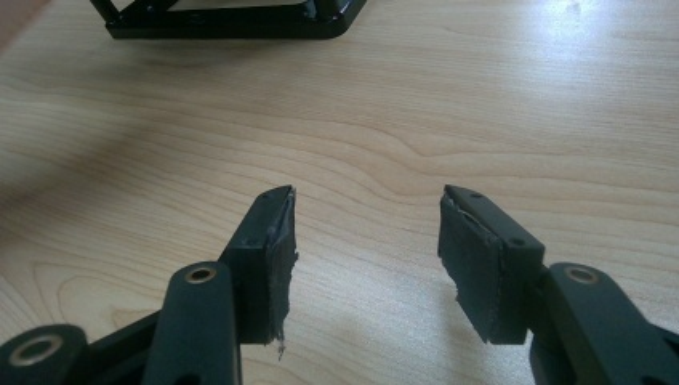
Say the depth of point column 300, row 16. Give it in cm. Leave out the unit.
Answer:
25.6
Guess how far point column 652, row 100 is from the lens. Give it in cm. Leave out the unit.
Answer:
15.7
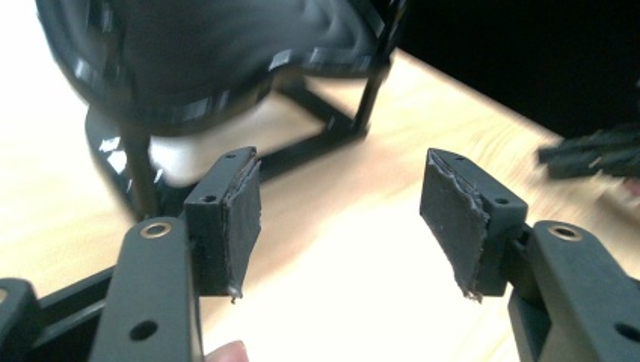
Say the depth of point column 363, row 160. Give it in cm. Leave out the unit.
Answer:
35.9
Guess how far point column 539, row 148 is from the lens. Give it in cm. Leave out the unit.
Answer:
37.4
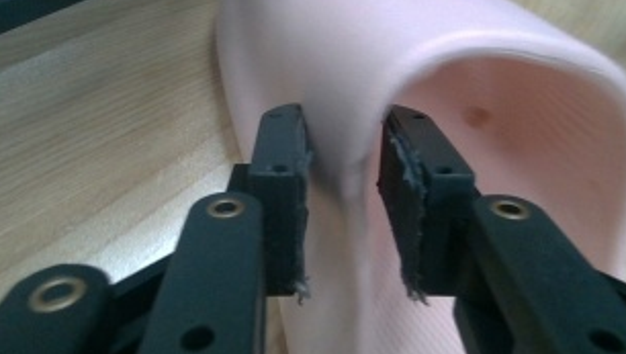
Say the depth of point column 326, row 82. Give it in cm. Leave out the unit.
Answer:
10.2
Guess how far point column 201, row 119 is from the lens. Give it in cm. Leave out the unit.
Answer:
15.3
